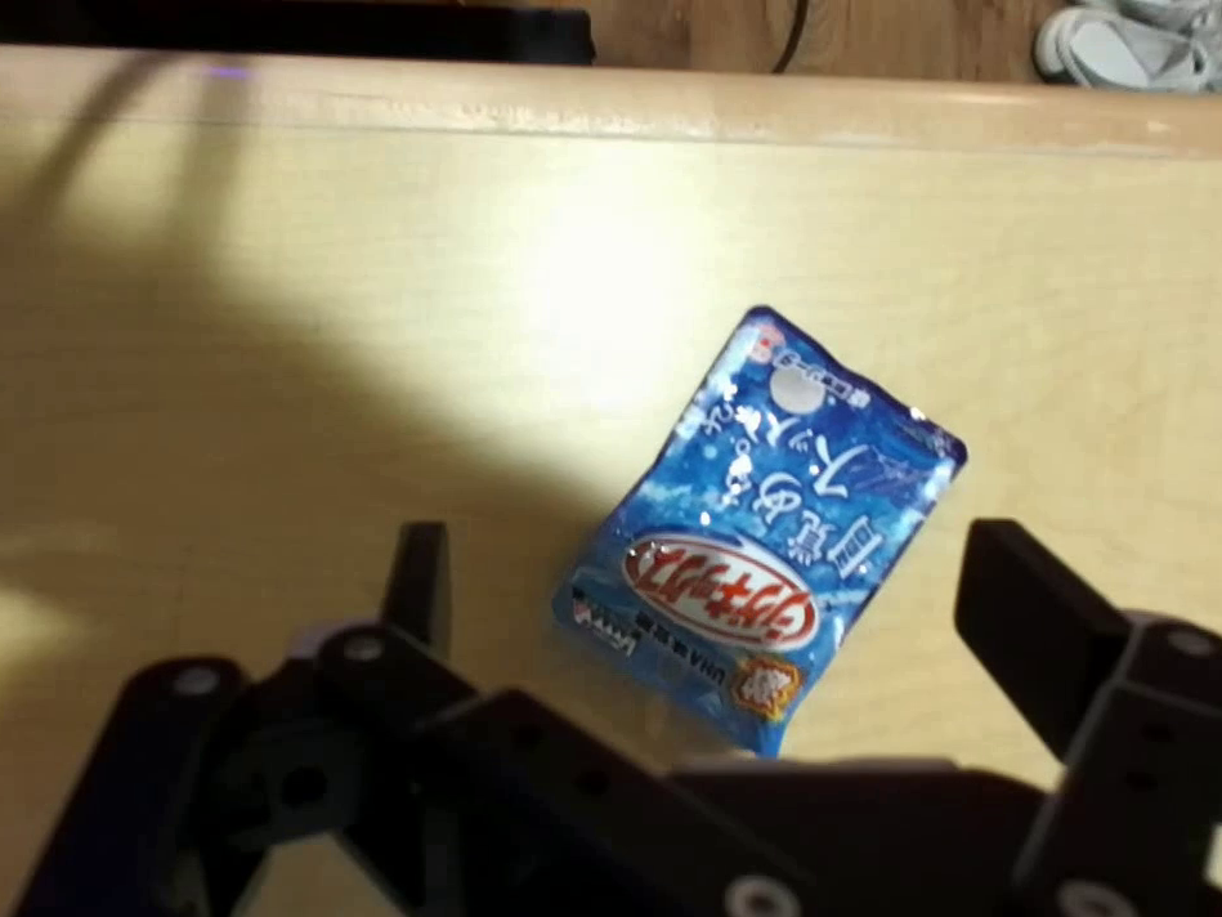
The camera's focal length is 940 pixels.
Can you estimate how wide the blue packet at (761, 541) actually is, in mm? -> The width of the blue packet at (761, 541) is 86 mm.
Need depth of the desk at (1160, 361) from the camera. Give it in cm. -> The desk at (1160, 361) appears at a camera distance of 31.6 cm.
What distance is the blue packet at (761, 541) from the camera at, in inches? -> Along the camera's viewing axis, the blue packet at (761, 541) is 12.0 in out.
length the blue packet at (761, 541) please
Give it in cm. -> The true length of the blue packet at (761, 541), not its pixel size, is 12.2 cm.
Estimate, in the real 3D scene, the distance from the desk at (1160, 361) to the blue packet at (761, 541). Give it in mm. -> In the real scene, the desk at (1160, 361) and the blue packet at (761, 541) are separated by 149 mm, point to point.
